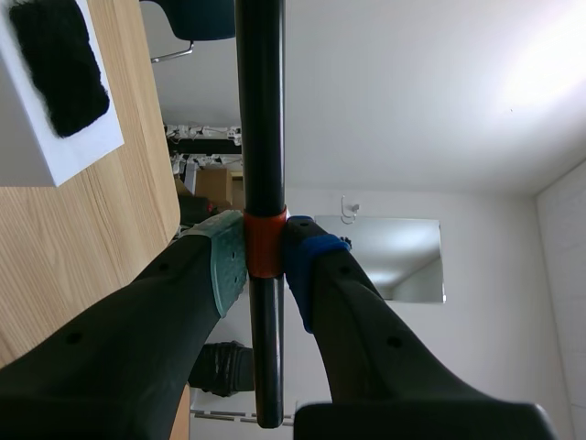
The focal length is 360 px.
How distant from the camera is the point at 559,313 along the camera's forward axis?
2.303 metres

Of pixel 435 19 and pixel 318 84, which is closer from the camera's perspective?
pixel 435 19

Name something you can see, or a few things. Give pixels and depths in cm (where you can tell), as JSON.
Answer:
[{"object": "rod", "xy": [260, 110]}, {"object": "fur", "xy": [56, 65], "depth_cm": 27.0}]

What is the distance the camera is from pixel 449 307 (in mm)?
2434

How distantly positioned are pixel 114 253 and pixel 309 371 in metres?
2.066

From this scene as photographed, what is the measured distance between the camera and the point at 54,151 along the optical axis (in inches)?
10.99

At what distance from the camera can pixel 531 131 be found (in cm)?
187.1

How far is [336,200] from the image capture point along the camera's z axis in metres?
2.695

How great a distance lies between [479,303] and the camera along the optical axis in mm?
2420

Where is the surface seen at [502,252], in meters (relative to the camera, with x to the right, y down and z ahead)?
(1.436, 0.245, 2.509)

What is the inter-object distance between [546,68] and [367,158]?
1013 mm

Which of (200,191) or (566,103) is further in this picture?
(200,191)

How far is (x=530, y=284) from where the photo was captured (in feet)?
7.980

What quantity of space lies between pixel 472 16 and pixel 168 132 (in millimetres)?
1448

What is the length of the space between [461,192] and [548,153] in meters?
0.656

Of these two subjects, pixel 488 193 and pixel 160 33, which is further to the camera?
pixel 488 193

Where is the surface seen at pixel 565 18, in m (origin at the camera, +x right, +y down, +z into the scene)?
(0.939, -0.701, 1.245)

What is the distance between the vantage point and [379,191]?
2.698 meters
